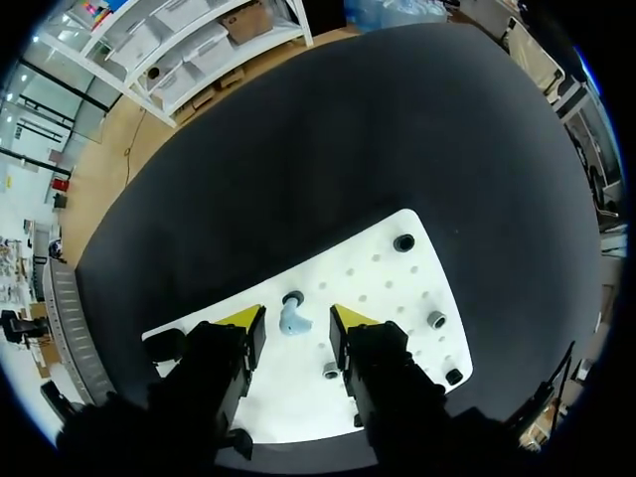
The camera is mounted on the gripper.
Let me know how far beyond point (315,403) point (162,198) sits along the viewing direction.
5.7 centimeters

If I'm looking through this camera, how far away is point (243,400)?
13.7 centimeters

Is the light-blue earbud at (293,320) at a shallower depth than point (166,168)?
yes

